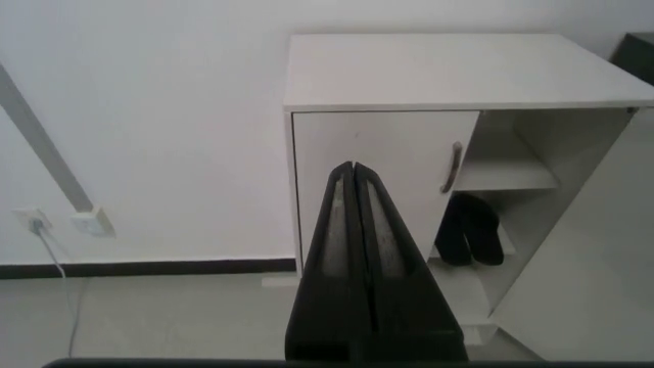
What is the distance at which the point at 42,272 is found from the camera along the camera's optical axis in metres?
1.153

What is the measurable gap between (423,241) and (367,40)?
407mm

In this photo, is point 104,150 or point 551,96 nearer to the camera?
point 551,96

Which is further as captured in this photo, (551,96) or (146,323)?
(146,323)

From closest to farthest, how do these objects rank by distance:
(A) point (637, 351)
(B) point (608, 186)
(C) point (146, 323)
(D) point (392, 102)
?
1. (D) point (392, 102)
2. (B) point (608, 186)
3. (A) point (637, 351)
4. (C) point (146, 323)

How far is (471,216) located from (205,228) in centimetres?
78.2

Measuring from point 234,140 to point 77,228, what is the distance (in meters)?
0.593

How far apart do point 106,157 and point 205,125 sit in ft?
0.939

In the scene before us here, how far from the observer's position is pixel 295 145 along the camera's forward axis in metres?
0.480

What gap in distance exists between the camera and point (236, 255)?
3.781 ft

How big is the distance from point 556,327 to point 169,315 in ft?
3.659

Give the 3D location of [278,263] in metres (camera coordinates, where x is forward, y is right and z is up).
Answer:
(1.178, -0.165, -0.263)

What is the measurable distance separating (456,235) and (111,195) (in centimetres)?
94.8

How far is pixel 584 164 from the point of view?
633 millimetres

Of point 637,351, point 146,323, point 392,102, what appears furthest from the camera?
point 146,323

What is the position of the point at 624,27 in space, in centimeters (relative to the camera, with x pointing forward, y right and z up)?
(71.6, 63.8, 34.3)

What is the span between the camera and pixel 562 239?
69.0cm

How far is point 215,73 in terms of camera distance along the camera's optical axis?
0.730 m

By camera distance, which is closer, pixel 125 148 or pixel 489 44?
pixel 489 44

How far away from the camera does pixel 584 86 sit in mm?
511

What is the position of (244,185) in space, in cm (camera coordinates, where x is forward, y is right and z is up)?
(94.0, -22.6, 0.7)

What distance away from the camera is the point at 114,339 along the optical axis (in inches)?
41.29

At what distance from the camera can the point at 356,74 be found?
1.715 feet
